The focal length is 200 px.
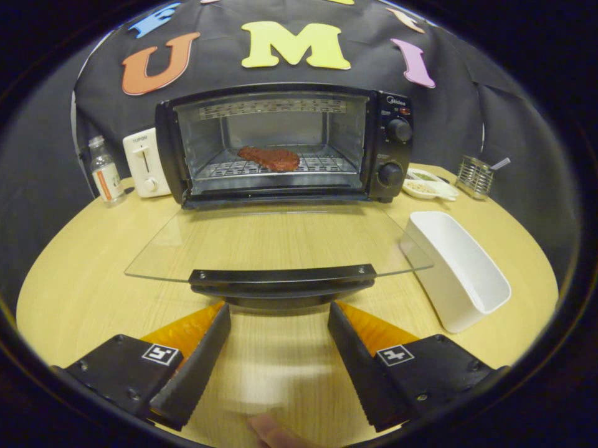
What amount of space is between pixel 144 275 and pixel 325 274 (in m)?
0.195

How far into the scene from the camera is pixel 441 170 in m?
0.555

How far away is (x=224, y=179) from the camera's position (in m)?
0.273

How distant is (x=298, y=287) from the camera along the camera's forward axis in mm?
129

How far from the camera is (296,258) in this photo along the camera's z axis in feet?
0.664

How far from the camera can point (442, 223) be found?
7.73 inches

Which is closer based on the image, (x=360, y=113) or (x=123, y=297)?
(x=123, y=297)

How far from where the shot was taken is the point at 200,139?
0.887 ft

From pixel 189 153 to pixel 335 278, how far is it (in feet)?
0.855

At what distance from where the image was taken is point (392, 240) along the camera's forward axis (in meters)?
0.226

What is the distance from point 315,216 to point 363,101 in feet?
0.652

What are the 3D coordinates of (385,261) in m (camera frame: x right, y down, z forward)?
(0.091, 0.044, 0.193)

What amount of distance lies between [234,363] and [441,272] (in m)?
0.189

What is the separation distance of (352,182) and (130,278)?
0.329 metres

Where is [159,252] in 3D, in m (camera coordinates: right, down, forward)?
(-0.174, 0.041, 0.204)

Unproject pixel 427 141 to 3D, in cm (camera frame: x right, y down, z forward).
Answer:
(51.8, -37.5, 60.7)

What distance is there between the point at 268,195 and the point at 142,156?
267 mm

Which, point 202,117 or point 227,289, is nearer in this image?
point 227,289

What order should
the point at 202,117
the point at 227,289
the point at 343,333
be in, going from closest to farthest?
the point at 343,333, the point at 227,289, the point at 202,117

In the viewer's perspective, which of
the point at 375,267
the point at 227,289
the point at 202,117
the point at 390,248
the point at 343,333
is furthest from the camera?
the point at 202,117

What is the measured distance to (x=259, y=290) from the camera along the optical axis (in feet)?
0.420

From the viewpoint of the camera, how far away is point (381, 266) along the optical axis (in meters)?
0.187

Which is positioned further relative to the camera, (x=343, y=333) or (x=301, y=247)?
(x=301, y=247)
